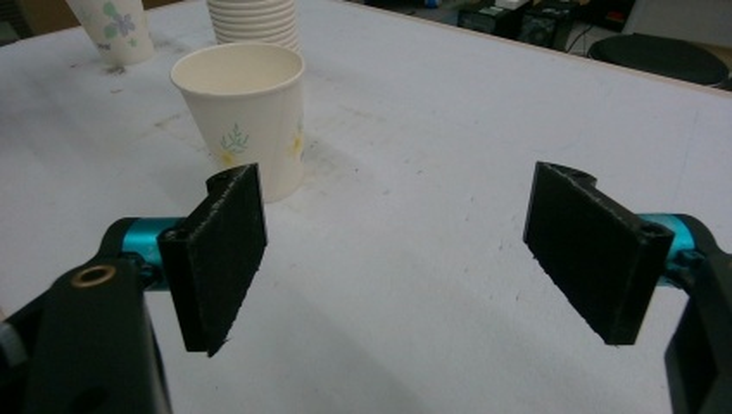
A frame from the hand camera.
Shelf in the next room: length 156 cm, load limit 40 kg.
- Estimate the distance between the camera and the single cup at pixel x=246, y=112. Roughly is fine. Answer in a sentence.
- Along the camera's viewing axis, the single cup at pixel x=246, y=112 is 8in out.
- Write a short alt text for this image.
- Open black gripper above a white table with floral paper cups.
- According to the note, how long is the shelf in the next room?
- The shelf is 156 cm long.
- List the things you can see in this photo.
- Paper cups, a stack of cups, a white table, black gripper jaws and a round black seat-like object are in view.
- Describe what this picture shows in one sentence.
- Two black gripper jaws with teal parts are held open over a white tabletop, with pale paper cups decorated with flowers and leaves standing toward the upper left.
